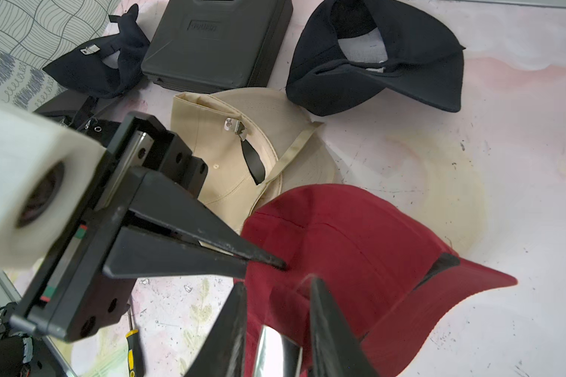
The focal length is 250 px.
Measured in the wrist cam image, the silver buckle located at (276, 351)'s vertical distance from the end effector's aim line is 0.010 metres down.
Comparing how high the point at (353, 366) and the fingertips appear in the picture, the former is lower.
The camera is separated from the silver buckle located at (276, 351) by 0.088 metres.
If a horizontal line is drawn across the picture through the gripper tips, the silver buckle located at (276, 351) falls below it.
